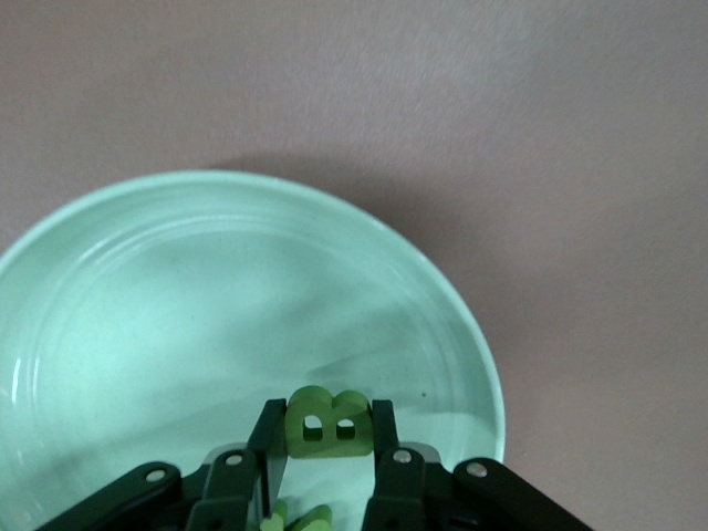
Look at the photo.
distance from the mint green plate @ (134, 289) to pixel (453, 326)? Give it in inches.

4.7 inches

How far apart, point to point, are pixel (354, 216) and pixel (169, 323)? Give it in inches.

3.4 inches

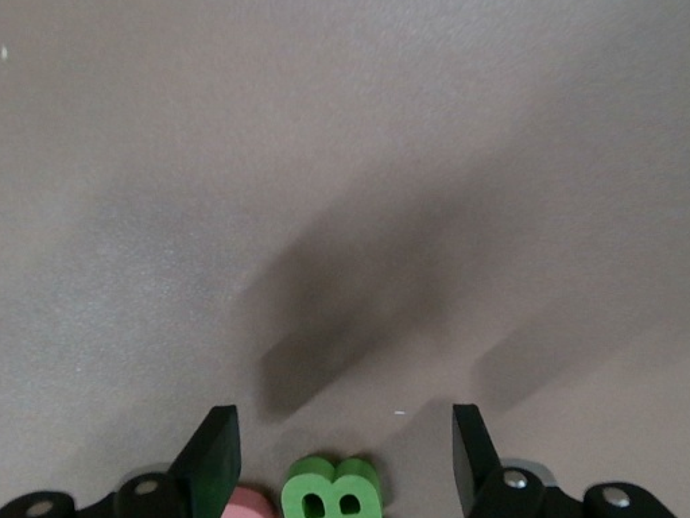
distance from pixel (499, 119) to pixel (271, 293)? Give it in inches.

3.3 inches

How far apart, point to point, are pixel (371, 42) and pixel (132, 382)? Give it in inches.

5.0 inches

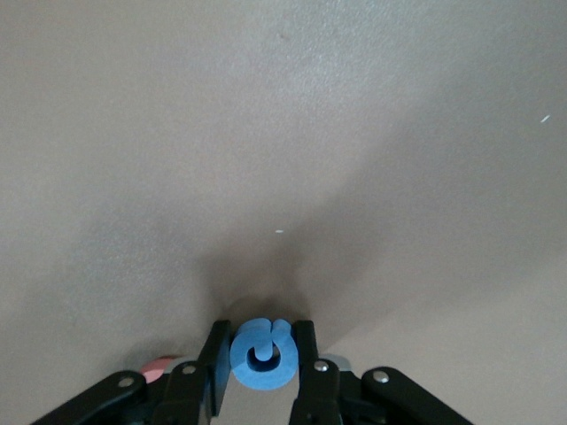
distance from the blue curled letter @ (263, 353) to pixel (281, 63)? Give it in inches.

4.8 inches

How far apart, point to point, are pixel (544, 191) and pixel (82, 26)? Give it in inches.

8.1 inches

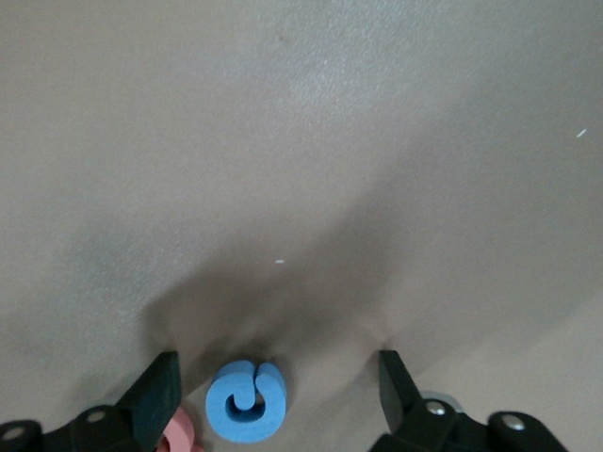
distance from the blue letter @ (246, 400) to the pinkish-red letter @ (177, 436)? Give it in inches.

1.3 inches

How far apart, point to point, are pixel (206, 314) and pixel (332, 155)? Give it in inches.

3.1 inches

